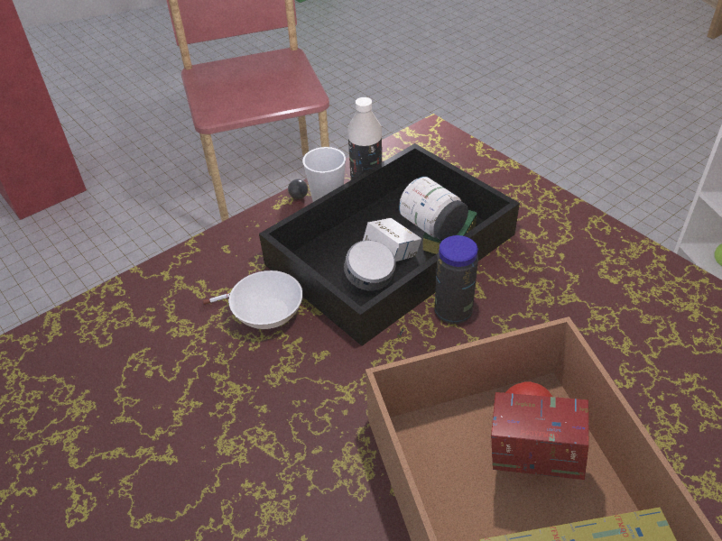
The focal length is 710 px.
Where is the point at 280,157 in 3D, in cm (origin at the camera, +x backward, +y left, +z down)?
(-285.6, 32.6, -45.7)

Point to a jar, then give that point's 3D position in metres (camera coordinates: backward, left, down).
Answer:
(433,208), at (-1.190, -0.122, -0.104)

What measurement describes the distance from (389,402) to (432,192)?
389 millimetres

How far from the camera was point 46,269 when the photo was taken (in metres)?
2.438

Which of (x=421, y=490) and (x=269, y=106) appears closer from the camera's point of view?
(x=421, y=490)

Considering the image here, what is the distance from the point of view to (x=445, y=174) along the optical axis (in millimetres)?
1348

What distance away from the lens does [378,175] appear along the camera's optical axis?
4.407ft

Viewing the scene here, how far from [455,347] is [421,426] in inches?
5.31

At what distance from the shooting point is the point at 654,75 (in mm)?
3201

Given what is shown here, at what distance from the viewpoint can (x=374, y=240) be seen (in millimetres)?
1246

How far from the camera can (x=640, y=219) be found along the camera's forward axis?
250.8 centimetres

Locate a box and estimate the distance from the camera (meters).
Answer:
(393,237), 1.222 meters

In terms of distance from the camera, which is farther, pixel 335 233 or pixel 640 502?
pixel 335 233

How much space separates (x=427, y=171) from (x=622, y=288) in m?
0.428

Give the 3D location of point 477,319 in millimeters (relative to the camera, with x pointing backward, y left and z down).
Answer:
(-1158, -191, 80)

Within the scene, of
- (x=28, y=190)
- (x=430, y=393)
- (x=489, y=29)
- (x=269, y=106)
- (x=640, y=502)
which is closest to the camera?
(x=640, y=502)

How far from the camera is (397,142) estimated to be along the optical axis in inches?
60.05

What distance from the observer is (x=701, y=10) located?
363.9 centimetres

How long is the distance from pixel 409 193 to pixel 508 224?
0.192 m
